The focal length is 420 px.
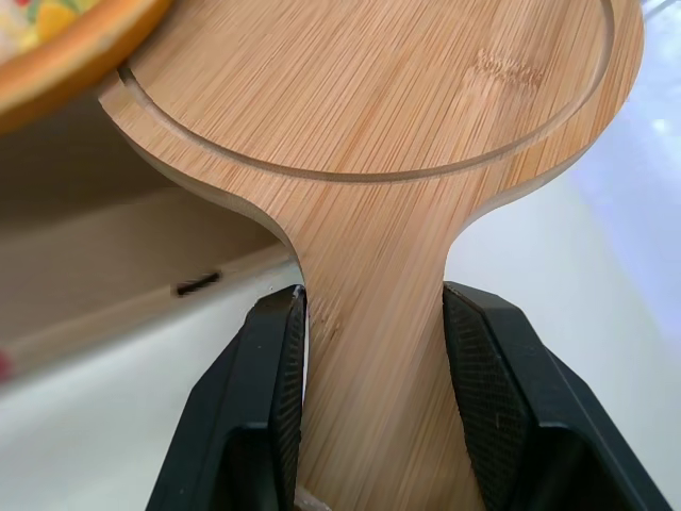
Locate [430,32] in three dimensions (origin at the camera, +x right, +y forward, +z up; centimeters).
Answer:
(2.9, 13.8, 7.4)

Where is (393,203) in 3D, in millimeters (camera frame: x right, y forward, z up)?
(13, 108, 14)

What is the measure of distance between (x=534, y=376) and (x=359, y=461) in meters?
0.039

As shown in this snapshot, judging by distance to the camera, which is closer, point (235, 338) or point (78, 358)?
point (235, 338)

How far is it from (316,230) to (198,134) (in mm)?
46

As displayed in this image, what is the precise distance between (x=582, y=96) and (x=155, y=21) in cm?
13.2

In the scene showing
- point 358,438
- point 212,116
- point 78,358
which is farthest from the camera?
point 78,358

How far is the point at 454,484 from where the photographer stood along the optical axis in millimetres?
80

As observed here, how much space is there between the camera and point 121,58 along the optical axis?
0.122 metres

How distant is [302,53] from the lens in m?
0.132

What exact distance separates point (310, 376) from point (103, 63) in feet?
0.356

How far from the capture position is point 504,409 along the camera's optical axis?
65 millimetres

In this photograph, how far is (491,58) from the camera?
134 mm

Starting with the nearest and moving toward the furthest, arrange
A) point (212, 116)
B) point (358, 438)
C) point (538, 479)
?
point (538, 479) → point (358, 438) → point (212, 116)

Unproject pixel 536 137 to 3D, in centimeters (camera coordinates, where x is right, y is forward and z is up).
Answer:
(5.6, 12.0, 3.4)

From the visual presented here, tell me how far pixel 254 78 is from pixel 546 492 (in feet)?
0.408

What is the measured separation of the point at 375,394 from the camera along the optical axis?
0.287 feet

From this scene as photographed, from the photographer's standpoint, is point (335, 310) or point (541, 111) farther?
point (541, 111)

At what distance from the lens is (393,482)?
81 millimetres

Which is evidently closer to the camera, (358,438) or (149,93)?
(358,438)

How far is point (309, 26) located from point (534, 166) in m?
0.085

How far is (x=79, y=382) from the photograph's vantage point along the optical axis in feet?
0.521

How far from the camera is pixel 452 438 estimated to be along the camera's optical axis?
84 millimetres
